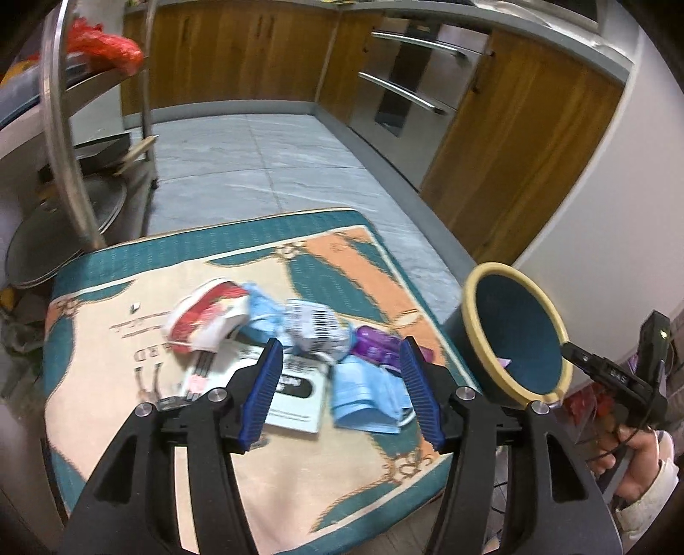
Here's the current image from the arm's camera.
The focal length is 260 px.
Q1. What is the distance between the camera and the blue mask at <368, 393>?
A1. Roughly 21.0 centimetres

Q2. In this picture, how far from the camera is the patterned mat at <299, 461>?
A2. Roughly 18.9 centimetres

Q3. Depth of the spot at pixel <546, 301> from the viewer?
A3. Roughly 38.2 centimetres

Q4. Which is closer to the camera if you compare the spot at pixel <503, 156> and the spot at pixel <210, 358>?
A4. The spot at pixel <210, 358>

